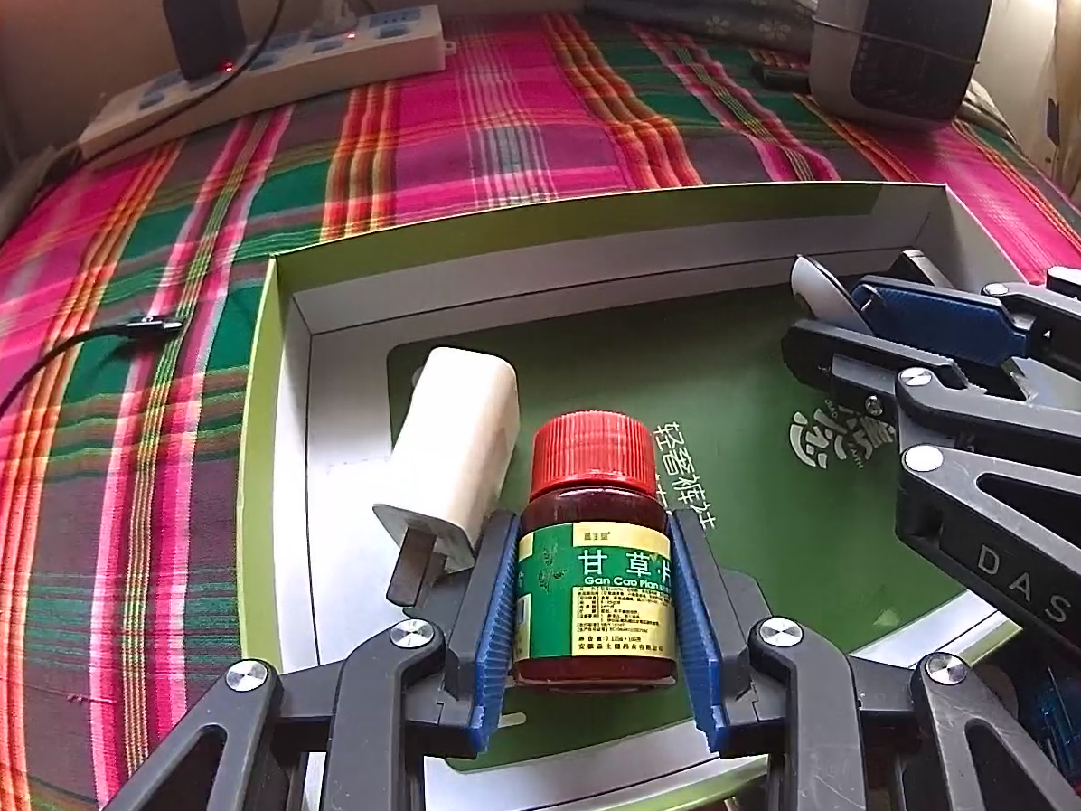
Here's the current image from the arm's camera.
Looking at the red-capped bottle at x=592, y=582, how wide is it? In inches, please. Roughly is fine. 1 in
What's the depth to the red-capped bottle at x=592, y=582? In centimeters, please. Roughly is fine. 9 cm
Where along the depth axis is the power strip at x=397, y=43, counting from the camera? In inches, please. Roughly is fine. 11 in
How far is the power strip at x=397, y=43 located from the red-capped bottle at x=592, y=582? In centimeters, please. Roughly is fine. 31 cm
